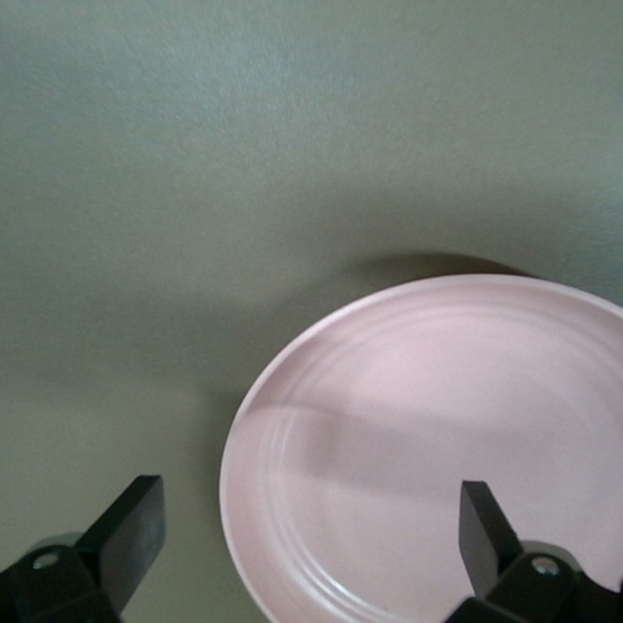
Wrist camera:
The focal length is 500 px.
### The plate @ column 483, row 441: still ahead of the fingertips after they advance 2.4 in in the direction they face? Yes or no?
No

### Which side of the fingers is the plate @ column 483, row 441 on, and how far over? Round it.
Estimate: 7 cm right.

